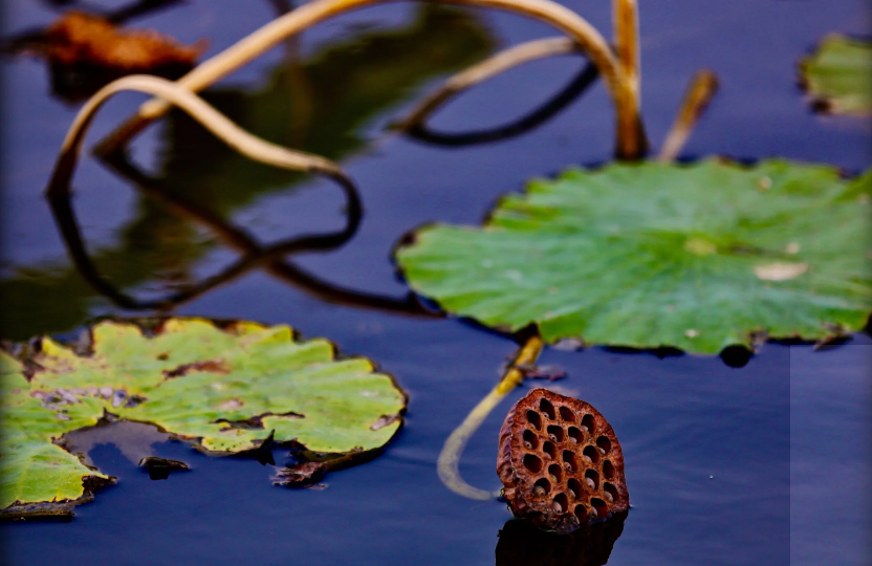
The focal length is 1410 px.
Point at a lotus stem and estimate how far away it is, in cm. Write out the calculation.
Pixel: (198, 114)
Edges: (74, 121), (341, 169)
Apparent size = sqrt((341 - 74)^2 + (169 - 121)^2) = 271 px
True size ≈ 24.4 cm
Distance = focal length * true size / apparent size = 1410 * 24.4 / 271 = 127.0 cm
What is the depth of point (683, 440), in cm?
100.2
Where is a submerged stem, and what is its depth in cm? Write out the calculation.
Pixel: (476, 422)
Edges: (447, 485), (535, 334)
Apparent size = sqrt((535 - 447)^2 + (485 - 334)^2) = 175 px
True size ≈ 12.5 cm
Distance = focal length * true size / apparent size = 1410 * 12.5 / 175 = 100.7 cm
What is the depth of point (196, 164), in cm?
140.6
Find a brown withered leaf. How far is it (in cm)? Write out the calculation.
Pixel: (114, 44)
Edges: (45, 36), (200, 55)
Apparent size = sqrt((200 - 45)^2 + (55 - 36)^2) = 156 px
True size ≈ 17.7 cm
Distance = focal length * true size / apparent size = 1410 * 17.7 / 156 = 160.0 cm
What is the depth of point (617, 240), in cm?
119.3
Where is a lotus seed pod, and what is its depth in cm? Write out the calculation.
Pixel: (561, 462)
Edges: (520, 400), (598, 520)
Apparent size = sqrt((598 - 520)^2 + (520 - 400)^2) = 143 px
True size ≈ 9.3 cm
Distance = focal length * true size / apparent size = 1410 * 9.3 / 143 = 91.7 cm
